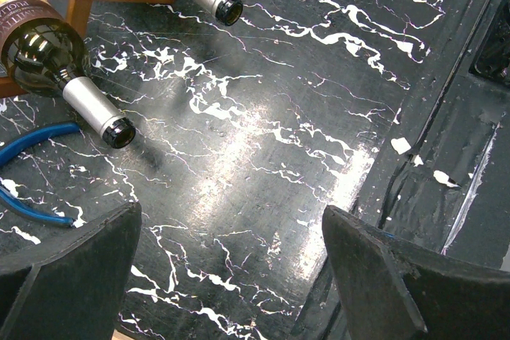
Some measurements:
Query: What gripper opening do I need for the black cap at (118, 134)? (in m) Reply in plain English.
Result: The true width of the black cap at (118, 134) is 0.027m.
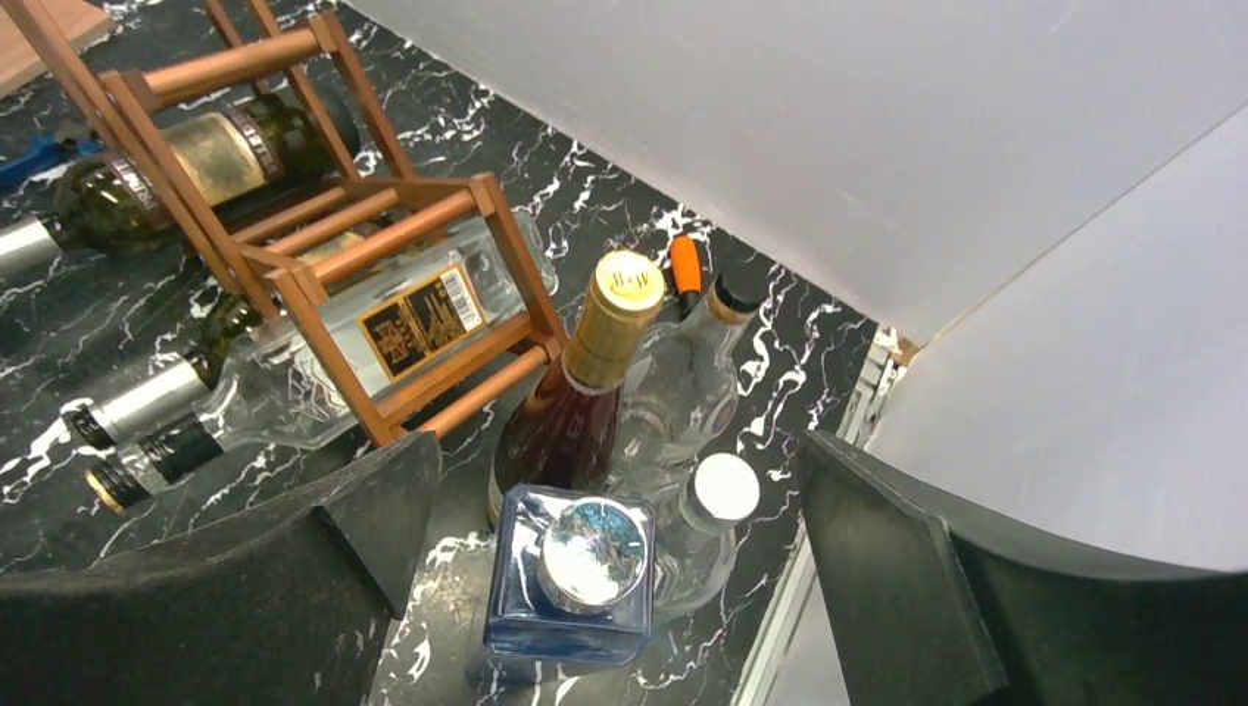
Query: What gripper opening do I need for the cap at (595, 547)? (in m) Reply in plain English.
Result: The true width of the cap at (595, 547) is 0.037m.
